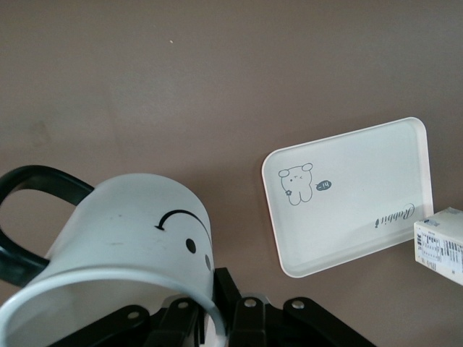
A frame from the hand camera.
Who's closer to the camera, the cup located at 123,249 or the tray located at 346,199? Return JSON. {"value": "cup"}
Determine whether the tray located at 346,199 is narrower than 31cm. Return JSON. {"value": true}
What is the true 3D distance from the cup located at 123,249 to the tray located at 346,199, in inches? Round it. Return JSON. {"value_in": 17}
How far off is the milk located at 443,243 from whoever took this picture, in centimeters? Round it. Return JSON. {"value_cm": 43}
